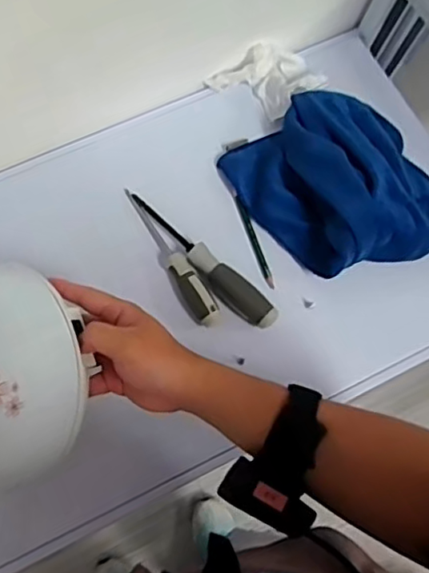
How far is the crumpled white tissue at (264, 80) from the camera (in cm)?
73.3
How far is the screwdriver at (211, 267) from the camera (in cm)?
65.7
